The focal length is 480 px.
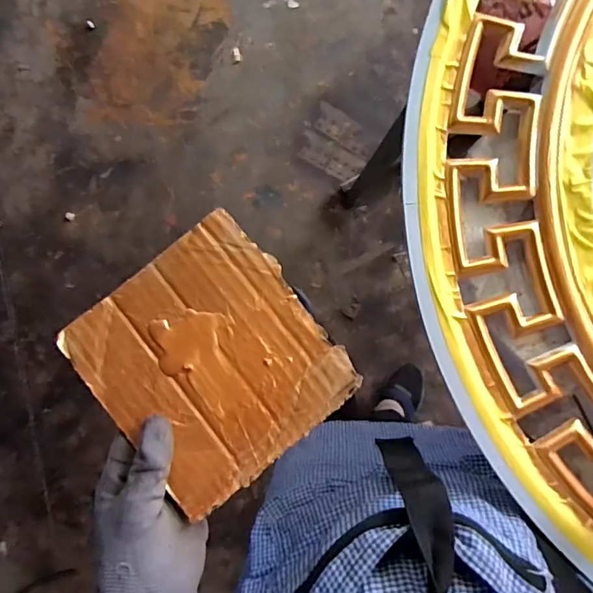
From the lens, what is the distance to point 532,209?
38.1cm

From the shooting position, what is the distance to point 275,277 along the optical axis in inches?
13.31

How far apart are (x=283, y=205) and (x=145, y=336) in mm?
1044

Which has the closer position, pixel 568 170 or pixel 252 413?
pixel 252 413

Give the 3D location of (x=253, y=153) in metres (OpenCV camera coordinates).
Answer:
(-0.126, -0.416, 1.405)

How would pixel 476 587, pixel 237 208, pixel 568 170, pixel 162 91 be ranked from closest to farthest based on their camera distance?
pixel 476 587 → pixel 568 170 → pixel 237 208 → pixel 162 91

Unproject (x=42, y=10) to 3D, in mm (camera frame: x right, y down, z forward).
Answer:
(-906, -1020, 1719)

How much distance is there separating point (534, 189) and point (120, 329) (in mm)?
330

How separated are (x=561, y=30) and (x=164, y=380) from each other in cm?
40.1

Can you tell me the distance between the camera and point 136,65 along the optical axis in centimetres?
153.2

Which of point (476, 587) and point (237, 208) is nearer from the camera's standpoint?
point (476, 587)

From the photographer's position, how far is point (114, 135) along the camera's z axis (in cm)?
151.0

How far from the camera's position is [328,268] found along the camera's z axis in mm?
1259

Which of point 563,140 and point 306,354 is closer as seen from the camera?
point 306,354

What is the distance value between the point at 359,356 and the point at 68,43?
1456 millimetres

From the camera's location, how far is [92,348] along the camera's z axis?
33.5cm

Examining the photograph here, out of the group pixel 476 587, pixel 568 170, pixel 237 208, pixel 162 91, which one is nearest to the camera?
pixel 476 587

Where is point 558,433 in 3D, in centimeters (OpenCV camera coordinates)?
(20.1, 10.5, 37.0)

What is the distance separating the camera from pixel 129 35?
61.73 inches

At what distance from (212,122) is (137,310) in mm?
1200

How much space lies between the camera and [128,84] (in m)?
1.519

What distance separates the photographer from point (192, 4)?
1.478m

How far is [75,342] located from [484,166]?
1.100ft
